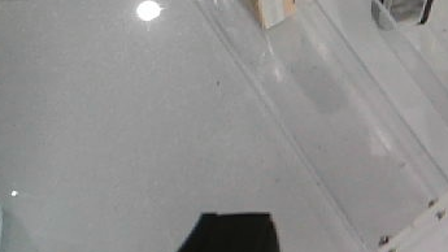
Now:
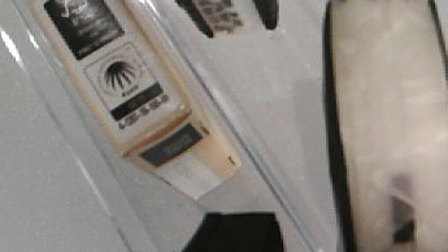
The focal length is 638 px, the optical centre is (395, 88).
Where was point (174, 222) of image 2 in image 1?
[251, 46]
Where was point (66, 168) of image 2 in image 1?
[176, 10]
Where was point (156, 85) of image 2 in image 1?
out of view
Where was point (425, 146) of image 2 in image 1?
out of view
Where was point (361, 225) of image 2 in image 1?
out of view
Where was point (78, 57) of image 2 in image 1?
out of view
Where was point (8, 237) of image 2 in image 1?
[137, 51]
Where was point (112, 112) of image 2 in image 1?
out of view
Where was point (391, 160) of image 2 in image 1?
out of view
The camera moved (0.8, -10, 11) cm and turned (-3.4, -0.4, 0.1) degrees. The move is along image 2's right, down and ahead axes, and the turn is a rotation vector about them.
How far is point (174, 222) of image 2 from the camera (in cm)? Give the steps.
Match in image 1: (251, 46)
Lens distortion: small
With the camera's turn undone = (251, 46) rotated by (3.4, 0.4, -0.1) degrees = (255, 8)
Disparity in y = 8 - 222 = -214 px
Pixels from centre = 8 - 88 = -80 px
Depth = (focal length · move down - pixels from centre · move ahead) / disparity = (638 · (-10) - (-80) · 11) / (-214) = (-6380 - (-880)) / (-214) = -5500 / (-214) = 25.7 cm
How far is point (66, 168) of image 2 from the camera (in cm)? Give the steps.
Match in image 1: (176, 10)
Lens distortion: small
With the camera's turn undone = (176, 10) rotated by (3.4, 0.4, -0.1) degrees = (179, -28)
Disparity in y = -28 - 168 = -196 px
Pixels from centre = -28 - 88 = -116 px
Depth = (focal length · move down - pixels from centre · move ahead) / disparity = (638 · (-10) - (-116) · 11) / (-196) = (-6380 - (-1276)) / (-196) = -5104 / (-196) = 26.0 cm
